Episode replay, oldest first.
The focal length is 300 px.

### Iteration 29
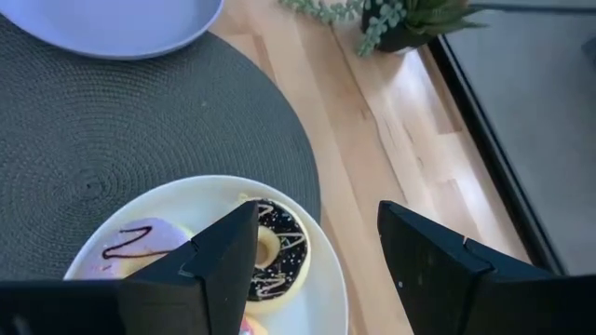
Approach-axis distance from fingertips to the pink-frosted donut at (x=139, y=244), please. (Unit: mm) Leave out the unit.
69
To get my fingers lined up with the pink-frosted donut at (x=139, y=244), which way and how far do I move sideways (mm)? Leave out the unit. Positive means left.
112
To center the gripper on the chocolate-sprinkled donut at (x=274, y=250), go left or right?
left

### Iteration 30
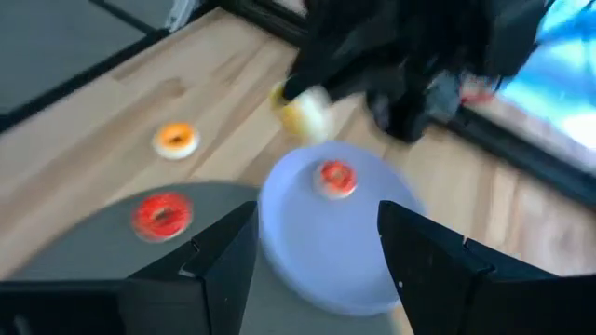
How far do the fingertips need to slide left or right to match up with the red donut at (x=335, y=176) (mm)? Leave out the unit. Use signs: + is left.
-35

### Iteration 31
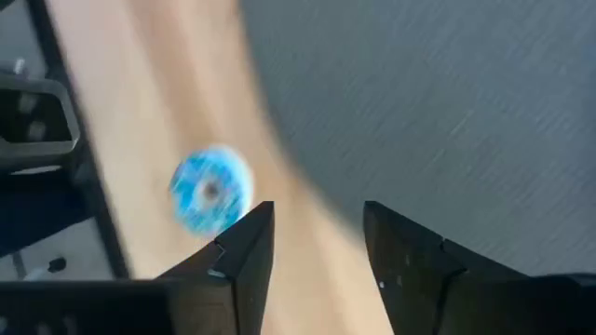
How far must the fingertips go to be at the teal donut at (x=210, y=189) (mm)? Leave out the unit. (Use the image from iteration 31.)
97
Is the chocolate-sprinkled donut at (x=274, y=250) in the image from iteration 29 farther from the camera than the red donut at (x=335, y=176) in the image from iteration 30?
No
